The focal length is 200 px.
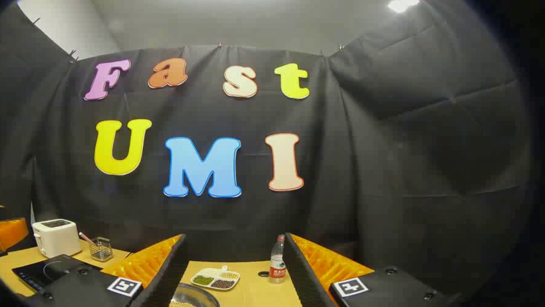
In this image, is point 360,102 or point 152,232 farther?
point 360,102

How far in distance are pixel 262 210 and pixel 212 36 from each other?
2.04 m

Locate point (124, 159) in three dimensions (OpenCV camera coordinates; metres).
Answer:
(-0.722, 0.036, 0.768)

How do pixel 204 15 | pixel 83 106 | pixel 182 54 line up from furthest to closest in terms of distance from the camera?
pixel 204 15 → pixel 182 54 → pixel 83 106

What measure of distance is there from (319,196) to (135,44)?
9.059 ft

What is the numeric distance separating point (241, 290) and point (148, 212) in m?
0.58

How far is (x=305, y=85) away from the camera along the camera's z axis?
1.14 m

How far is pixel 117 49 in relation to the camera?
1637 millimetres

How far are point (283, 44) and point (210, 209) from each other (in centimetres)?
179.6

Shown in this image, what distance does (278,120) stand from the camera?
1.02m

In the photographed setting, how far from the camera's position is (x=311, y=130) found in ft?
3.41

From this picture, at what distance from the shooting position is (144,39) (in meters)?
1.66

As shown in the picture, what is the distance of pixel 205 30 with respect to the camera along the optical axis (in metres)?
1.64

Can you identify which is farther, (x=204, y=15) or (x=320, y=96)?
(x=204, y=15)

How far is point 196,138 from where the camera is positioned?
896 millimetres

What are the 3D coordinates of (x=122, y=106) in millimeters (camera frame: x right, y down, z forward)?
(-818, -305, 831)

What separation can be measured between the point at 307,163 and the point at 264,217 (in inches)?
14.35

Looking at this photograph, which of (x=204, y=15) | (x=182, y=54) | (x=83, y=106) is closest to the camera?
(x=83, y=106)

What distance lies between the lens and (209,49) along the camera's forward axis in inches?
42.66

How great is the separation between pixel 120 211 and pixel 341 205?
1.10 meters

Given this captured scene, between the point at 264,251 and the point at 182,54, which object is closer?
the point at 264,251

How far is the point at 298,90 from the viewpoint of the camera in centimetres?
111.4

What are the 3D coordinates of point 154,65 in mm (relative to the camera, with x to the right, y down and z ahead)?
(-703, -630, 943)
